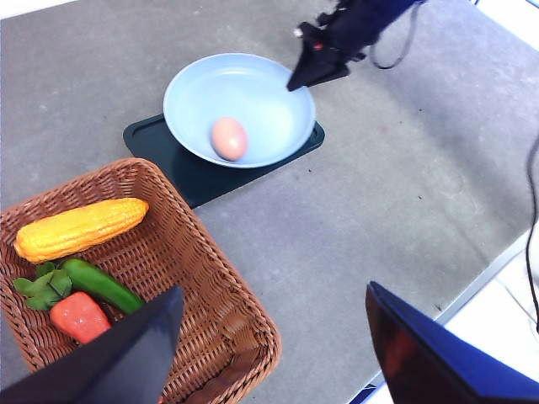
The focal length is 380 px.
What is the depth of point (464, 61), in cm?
77.8
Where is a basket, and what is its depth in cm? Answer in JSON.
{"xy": [229, 347], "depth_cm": 41.5}
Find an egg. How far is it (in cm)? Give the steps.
Position in the image: (229, 136)
Edge pixels: (211, 138), (247, 138)
Apparent span = 247 − 211 = 36 px
Physical span ≈ 5.0 cm
Depth = focal length × physical span ÷ apparent span = 380 × 5.0 ÷ 36 = 52.8 cm
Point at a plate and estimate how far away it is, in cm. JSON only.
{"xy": [240, 86], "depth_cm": 62.2}
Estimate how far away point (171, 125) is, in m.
0.52
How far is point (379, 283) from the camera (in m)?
0.49
